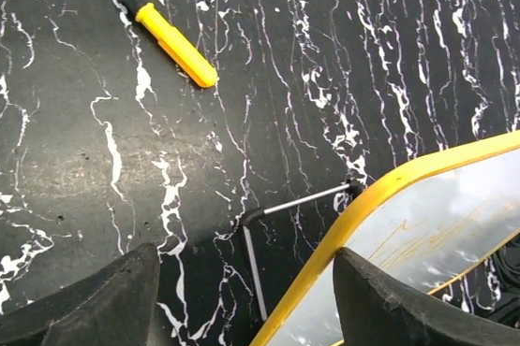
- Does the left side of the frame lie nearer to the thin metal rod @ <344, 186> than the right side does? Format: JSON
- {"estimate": "no"}
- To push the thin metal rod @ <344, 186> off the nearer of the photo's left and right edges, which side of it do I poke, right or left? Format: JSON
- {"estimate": "left"}
